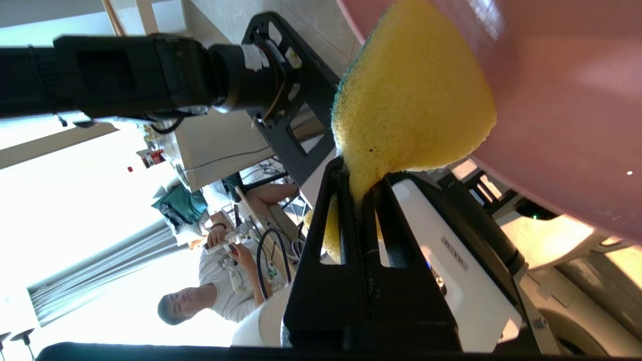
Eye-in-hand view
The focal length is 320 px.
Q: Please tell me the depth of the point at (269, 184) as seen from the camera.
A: Roughly 2.25 meters.
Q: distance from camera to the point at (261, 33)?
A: It's roughly 0.44 meters from the lens.
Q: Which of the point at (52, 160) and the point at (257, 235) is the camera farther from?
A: The point at (52, 160) is farther.
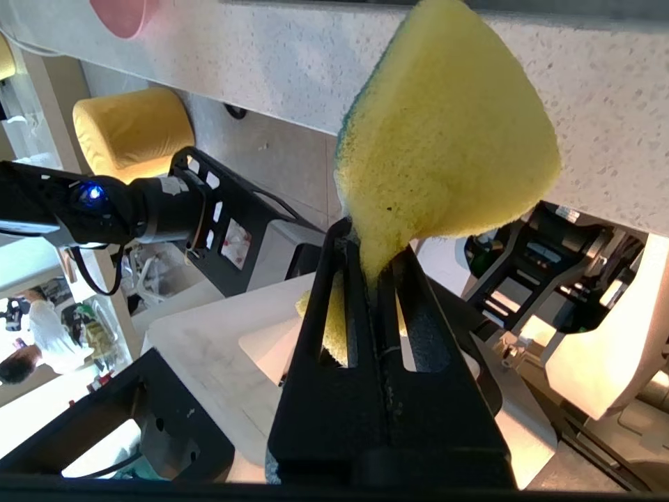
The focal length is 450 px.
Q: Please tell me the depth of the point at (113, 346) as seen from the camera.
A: Roughly 1.56 meters.
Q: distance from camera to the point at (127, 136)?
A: It's roughly 2.07 meters from the lens.
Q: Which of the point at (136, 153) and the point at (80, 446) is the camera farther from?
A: The point at (136, 153) is farther.
